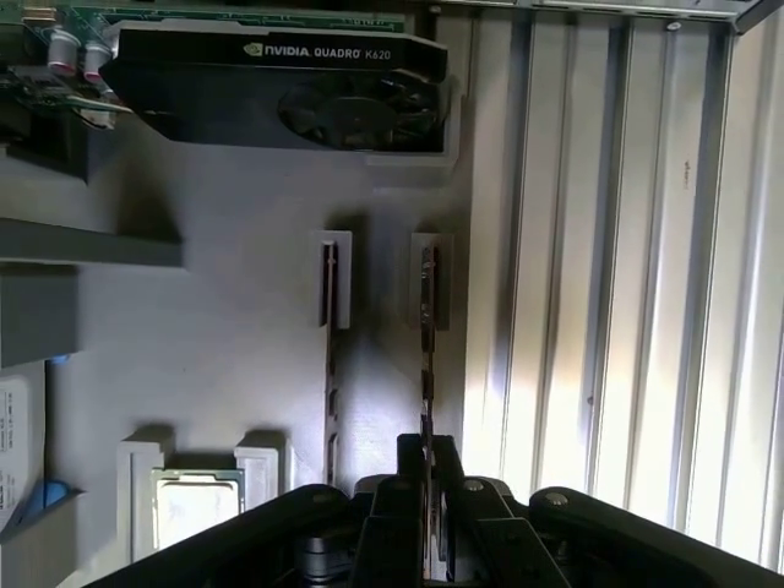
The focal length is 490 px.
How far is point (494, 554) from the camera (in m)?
0.08
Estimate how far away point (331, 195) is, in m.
0.19
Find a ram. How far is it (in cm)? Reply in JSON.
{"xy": [426, 331], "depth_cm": 19.2}
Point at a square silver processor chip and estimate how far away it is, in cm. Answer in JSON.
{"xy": [196, 502], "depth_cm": 19.0}
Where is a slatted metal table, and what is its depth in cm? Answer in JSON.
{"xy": [613, 306], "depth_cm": 19.9}
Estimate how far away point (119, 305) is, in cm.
19.7
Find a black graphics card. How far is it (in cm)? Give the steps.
Pixel: (282, 91)
Edges: (102, 75), (449, 97)
Size in pixels = √((449 - 102)² + (97 - 75)²) = 348 px
Physical size ≈ 9.3 cm
Distance from the camera = focal length × physical size / size in pixels = 490 × 9.3 / 348 = 13.1 cm
